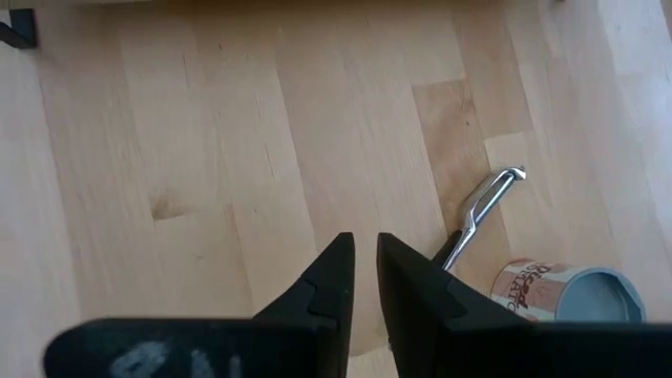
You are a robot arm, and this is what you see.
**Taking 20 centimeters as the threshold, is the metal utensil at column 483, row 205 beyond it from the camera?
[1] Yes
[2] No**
1

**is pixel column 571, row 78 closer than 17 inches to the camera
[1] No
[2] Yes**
2

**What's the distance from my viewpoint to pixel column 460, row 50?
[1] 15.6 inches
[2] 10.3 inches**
2

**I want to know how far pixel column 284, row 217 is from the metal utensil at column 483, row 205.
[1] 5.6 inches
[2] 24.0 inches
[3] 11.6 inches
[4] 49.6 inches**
1

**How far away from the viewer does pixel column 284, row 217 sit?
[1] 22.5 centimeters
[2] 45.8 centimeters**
1

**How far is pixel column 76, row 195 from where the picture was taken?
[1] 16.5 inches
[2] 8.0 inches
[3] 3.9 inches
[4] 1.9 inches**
2

